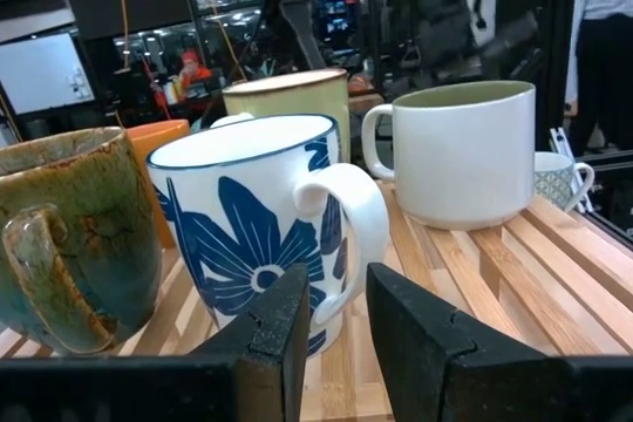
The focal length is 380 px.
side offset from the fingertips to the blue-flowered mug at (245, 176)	3 cm left
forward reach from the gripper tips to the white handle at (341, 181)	3 cm
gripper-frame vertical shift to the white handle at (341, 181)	2 cm up
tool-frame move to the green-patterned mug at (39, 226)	11 cm left, 0 cm up, 3 cm forward
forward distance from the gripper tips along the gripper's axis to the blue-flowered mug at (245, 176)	4 cm
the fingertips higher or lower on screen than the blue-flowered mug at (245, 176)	lower
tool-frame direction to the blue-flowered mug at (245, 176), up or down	up
